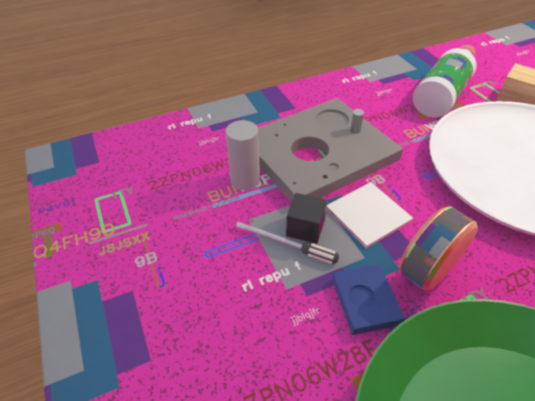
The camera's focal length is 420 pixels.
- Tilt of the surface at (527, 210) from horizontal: 0 deg
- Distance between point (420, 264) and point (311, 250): 0.117 metres
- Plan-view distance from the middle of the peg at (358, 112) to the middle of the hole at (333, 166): 0.084 metres
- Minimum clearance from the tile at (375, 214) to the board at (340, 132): 0.016 metres
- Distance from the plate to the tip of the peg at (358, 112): 0.031 metres
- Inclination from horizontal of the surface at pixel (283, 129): 1 deg
